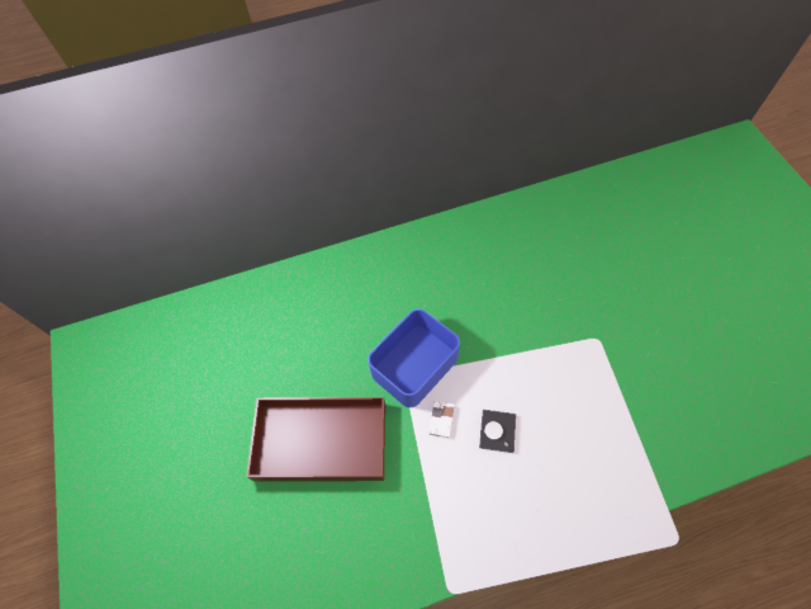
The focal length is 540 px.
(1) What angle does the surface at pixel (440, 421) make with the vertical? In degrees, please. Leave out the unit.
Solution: 90
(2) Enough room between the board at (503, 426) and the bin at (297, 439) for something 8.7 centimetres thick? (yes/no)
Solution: yes
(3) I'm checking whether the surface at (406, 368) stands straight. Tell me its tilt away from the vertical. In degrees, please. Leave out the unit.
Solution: 90
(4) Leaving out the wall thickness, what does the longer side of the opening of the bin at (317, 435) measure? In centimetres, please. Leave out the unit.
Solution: 23.0
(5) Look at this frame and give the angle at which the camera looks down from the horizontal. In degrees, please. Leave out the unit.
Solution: 62
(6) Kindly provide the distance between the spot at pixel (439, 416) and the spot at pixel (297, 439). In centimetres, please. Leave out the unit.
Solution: 26.8
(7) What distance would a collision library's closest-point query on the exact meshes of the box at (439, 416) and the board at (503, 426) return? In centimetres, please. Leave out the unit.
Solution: 5.3
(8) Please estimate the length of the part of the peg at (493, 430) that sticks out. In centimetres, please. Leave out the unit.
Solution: 0.8
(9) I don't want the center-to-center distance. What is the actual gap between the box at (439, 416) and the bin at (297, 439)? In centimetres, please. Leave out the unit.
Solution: 8.1
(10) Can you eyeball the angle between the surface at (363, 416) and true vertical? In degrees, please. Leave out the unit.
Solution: 90
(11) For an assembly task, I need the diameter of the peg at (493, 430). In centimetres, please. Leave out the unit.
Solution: 3.1
